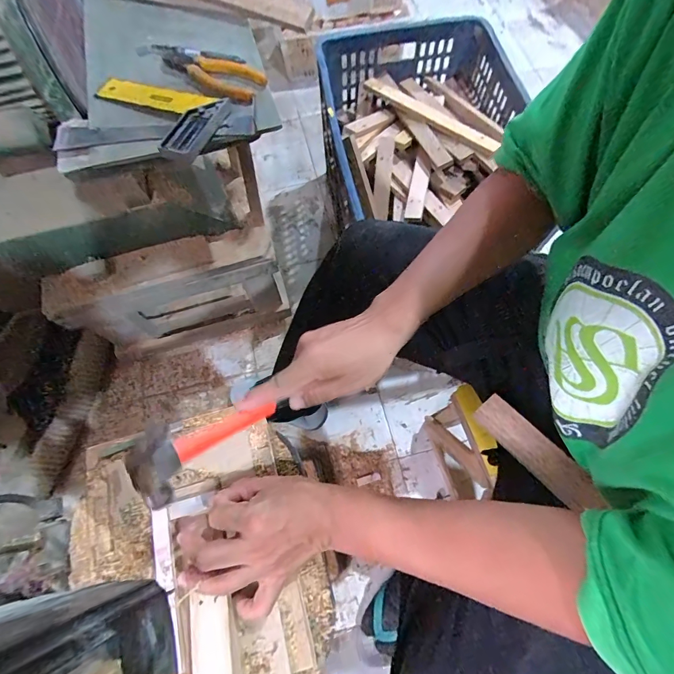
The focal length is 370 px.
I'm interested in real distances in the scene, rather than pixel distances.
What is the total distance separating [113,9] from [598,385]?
85.1 centimetres

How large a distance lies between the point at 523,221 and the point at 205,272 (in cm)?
56.1

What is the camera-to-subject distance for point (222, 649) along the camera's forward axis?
0.343 m

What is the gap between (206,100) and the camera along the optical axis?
47.1 centimetres

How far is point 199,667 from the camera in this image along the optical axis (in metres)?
0.346

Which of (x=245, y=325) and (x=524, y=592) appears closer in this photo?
(x=524, y=592)

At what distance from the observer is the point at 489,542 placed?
30.2cm

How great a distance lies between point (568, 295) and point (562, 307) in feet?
0.048

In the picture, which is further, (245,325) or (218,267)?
(245,325)

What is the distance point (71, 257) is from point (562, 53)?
1697mm

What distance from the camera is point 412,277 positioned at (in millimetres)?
383

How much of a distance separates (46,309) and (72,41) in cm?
42.8

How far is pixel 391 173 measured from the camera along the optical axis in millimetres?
861

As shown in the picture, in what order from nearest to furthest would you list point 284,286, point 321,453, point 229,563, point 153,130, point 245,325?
point 229,563 < point 153,130 < point 321,453 < point 245,325 < point 284,286

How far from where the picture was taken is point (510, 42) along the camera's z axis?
139.6 centimetres

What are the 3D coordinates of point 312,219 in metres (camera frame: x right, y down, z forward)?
(-0.078, -0.374, 1.182)

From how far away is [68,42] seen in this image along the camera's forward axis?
486 millimetres

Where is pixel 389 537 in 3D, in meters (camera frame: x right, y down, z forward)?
(0.047, 0.180, 0.334)

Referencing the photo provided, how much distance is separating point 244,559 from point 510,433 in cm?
29.2

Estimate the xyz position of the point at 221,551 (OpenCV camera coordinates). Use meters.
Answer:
(-0.106, 0.196, 0.341)

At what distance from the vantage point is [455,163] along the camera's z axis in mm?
833

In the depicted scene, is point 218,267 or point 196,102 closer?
point 196,102

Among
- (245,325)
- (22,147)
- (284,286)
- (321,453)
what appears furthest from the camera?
(284,286)
